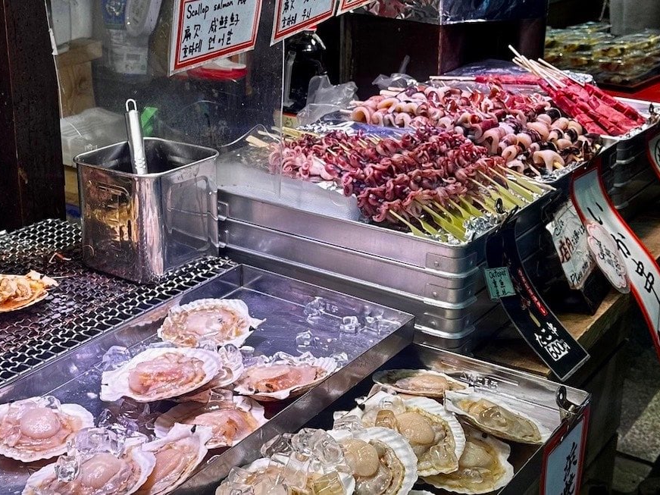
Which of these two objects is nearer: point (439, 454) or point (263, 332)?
point (439, 454)

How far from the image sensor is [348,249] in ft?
7.49

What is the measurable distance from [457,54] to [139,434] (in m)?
3.02

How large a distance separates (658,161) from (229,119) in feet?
5.87

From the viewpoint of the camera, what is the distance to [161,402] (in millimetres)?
1833

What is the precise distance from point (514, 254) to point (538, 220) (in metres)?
0.32

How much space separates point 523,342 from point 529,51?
2.58 m

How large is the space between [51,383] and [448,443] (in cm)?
87

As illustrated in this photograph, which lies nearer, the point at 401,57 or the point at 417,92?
the point at 417,92

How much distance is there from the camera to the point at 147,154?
2401 millimetres

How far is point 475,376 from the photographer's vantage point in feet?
6.88

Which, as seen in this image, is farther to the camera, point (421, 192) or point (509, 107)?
point (509, 107)

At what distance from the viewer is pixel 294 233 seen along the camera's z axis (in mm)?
2369

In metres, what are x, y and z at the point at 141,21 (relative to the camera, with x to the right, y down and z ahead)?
(-0.51, -0.61, 2.29)

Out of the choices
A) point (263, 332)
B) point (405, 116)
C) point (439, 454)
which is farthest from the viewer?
point (405, 116)

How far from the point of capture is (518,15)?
4.27 metres

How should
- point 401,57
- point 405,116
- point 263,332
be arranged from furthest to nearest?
point 401,57
point 405,116
point 263,332

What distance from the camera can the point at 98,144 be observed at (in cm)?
244

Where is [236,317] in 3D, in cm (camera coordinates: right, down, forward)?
(-23, 17, 213)

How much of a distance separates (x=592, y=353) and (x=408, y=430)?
45.5 inches

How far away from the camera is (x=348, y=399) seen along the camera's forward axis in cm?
208

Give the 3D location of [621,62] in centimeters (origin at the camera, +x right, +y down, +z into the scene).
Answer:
(165, -105, 497)

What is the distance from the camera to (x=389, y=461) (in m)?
1.70
